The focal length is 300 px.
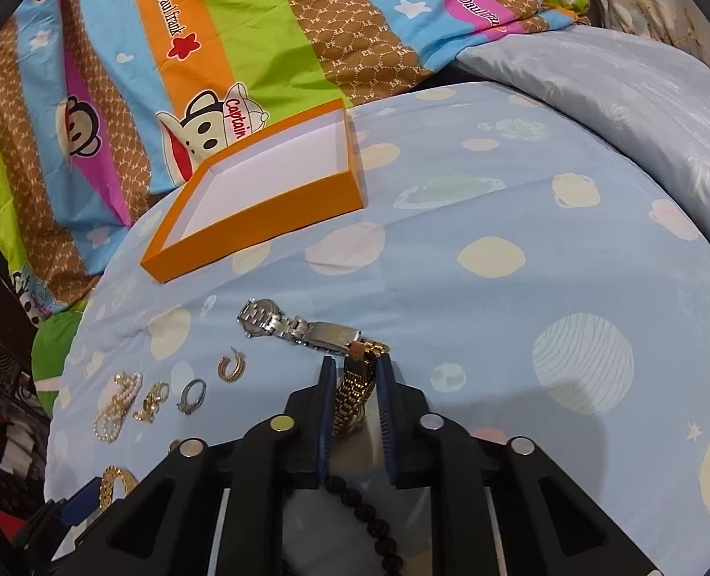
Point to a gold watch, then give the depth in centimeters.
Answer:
[353, 393], 12.1 centimeters

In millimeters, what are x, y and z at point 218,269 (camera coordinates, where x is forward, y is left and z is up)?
(221, 109, 15)

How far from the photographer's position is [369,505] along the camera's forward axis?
3.55 inches

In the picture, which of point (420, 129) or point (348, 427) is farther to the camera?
point (420, 129)

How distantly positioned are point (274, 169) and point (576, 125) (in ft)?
1.06

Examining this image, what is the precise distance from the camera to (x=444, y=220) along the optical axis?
0.17 m

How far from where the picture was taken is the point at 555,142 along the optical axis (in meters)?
0.18

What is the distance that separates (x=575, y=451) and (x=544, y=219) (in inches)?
4.93

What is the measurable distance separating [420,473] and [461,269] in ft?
0.35

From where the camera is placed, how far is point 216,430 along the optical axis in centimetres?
13.5

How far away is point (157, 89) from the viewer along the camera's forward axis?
0.38 meters

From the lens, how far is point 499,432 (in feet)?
0.31

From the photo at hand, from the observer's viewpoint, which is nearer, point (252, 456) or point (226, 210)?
point (252, 456)

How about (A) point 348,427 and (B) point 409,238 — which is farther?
(B) point 409,238

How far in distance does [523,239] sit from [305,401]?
0.13 meters

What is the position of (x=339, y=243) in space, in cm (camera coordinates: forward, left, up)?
(18.8, 1.0, 2.8)

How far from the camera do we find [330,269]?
17.5 centimetres

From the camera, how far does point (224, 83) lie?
16.17 inches
